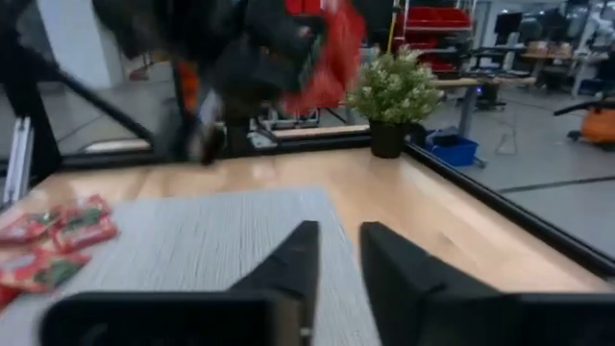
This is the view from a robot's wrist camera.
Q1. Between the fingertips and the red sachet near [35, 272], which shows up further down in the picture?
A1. the red sachet near [35, 272]

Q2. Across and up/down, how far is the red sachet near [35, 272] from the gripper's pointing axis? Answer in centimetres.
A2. 31 cm left / 16 cm down

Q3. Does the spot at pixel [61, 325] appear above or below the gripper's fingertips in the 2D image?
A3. below

